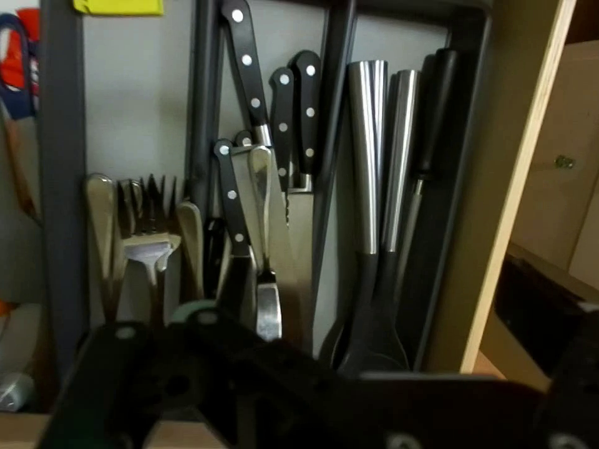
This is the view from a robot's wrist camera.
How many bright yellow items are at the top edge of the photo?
There is one bright yellow item at the top edge.
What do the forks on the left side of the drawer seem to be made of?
Shiny metal, likely stainless steel
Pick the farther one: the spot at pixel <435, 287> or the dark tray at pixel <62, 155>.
The spot at pixel <435, 287>
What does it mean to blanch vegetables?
Boil briefly, then cool in ice water
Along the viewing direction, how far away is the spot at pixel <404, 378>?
3.9 in
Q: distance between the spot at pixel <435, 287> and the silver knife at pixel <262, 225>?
6.9 in
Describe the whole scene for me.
An open wooden drawer holds a dark organizer with separate compartments. Forks are on the left, knives with black riveted handles are in the middle, and utensils with silver or black handles are on the right. Dark parts of a gripper cover the bottom of the view.
